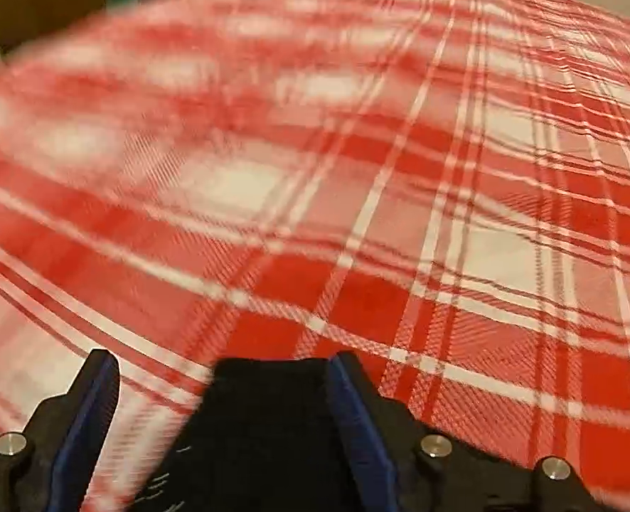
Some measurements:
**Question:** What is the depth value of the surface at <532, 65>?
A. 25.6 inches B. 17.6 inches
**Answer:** B

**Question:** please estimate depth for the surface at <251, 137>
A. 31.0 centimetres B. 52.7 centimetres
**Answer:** A

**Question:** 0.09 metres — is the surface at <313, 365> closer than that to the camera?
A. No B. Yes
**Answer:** A

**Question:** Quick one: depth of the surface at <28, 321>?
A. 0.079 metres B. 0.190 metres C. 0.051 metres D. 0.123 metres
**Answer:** B

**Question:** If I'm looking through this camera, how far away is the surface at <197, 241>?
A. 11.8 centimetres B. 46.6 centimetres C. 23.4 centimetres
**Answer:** C

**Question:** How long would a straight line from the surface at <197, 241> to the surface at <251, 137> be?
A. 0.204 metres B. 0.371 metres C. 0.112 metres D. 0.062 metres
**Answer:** C

